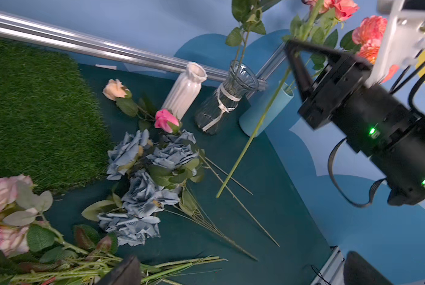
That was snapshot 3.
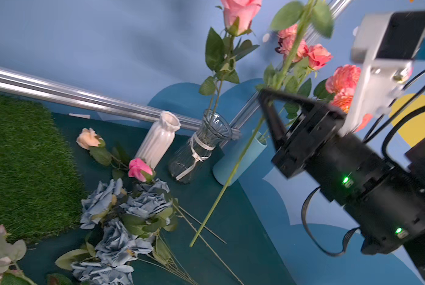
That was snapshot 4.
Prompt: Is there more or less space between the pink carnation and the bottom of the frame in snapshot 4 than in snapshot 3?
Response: Less.

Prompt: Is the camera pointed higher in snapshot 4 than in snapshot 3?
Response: Yes.

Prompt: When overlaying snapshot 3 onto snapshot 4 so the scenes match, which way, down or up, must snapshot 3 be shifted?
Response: Down.

